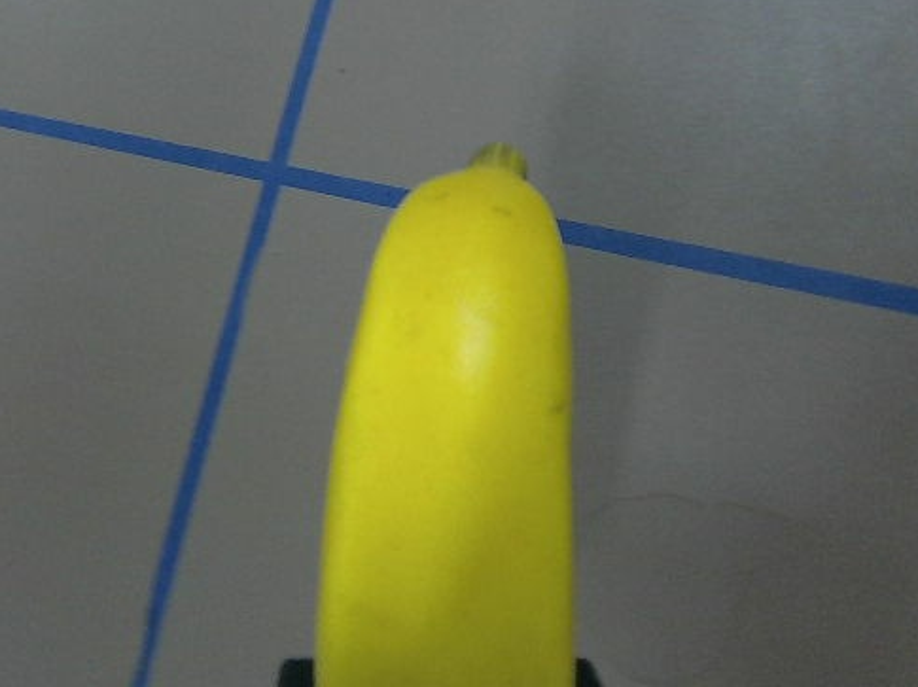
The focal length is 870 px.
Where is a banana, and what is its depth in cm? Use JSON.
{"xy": [445, 587], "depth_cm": 11.3}
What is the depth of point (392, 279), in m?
0.14
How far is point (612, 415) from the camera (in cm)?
35.2
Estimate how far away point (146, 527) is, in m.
0.41
